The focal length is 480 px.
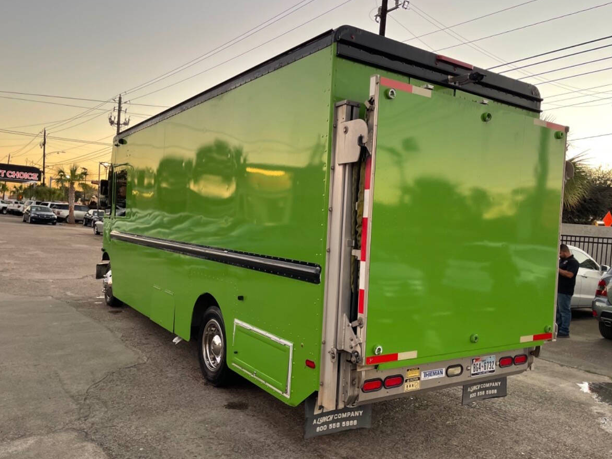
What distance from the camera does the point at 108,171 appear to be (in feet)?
29.7

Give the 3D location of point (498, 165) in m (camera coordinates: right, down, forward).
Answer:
(1.61, -0.53, 3.96)

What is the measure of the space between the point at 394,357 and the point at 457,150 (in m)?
1.66

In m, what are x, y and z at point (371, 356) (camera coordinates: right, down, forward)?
(0.46, 0.88, 3.30)

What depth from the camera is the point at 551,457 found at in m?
3.97

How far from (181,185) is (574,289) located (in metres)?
7.52

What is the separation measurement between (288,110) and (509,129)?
1859 millimetres

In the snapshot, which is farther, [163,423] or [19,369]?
[19,369]

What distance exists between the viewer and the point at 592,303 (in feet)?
27.9

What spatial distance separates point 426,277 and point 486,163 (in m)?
1.12

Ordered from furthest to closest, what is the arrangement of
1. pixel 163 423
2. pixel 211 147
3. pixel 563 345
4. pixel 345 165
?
pixel 563 345
pixel 211 147
pixel 163 423
pixel 345 165

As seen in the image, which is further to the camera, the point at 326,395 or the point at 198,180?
the point at 198,180

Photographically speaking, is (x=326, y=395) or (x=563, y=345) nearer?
(x=326, y=395)

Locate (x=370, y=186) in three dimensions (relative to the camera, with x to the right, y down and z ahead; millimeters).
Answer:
(441, -296, 3243)

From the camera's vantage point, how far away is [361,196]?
3.42 m

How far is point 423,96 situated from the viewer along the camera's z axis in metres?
3.48

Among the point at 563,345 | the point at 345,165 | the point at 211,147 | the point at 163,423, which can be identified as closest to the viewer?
the point at 345,165

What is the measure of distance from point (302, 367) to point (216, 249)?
181 cm

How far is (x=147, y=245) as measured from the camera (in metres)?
6.96

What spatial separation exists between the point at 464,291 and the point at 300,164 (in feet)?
5.41

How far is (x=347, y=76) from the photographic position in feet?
11.5

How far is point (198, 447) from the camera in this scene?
3853mm

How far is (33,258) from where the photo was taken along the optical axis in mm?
16355
